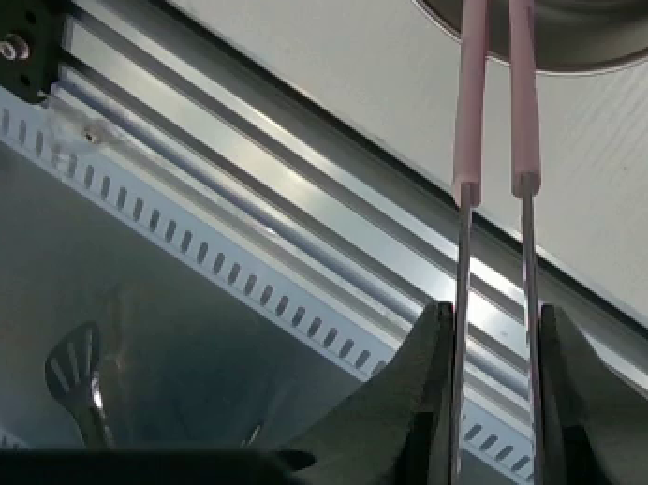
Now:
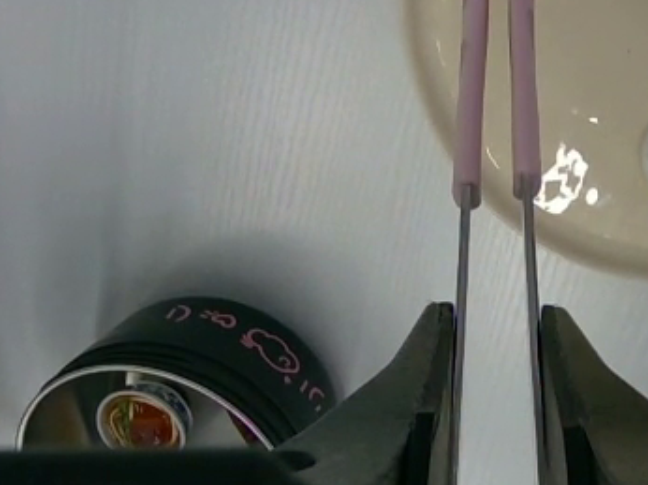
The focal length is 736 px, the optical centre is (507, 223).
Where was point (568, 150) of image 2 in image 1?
out of view
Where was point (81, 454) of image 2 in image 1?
on the gripper
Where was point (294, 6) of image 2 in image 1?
out of view
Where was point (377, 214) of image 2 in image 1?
out of view
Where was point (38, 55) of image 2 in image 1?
out of view
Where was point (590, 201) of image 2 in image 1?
out of view
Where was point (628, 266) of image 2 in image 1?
out of view
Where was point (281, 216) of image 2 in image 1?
out of view
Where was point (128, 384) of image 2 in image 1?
out of view
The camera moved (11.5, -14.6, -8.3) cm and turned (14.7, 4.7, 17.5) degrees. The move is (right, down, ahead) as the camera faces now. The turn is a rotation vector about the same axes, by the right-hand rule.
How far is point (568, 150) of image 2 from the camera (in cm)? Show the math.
Match in image 1: out of view, so can't triangulate
Estimated depth: about 28.3 cm
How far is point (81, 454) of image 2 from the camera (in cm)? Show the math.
Match in image 1: it moves with the camera, so can't triangulate
Estimated depth: about 3.5 cm
